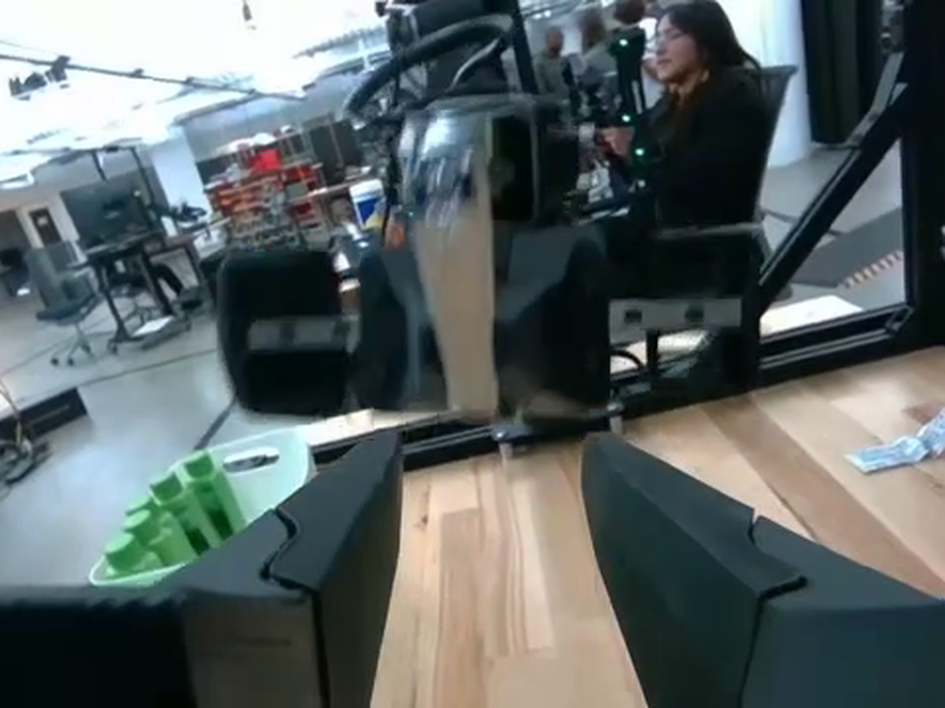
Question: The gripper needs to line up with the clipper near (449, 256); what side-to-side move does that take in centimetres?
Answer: left by 0.8

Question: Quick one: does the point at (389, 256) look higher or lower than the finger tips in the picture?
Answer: higher

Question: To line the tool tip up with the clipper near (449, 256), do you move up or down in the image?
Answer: up

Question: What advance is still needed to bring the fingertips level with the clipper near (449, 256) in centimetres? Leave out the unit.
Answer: 3.3

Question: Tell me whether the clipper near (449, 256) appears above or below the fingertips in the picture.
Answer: above

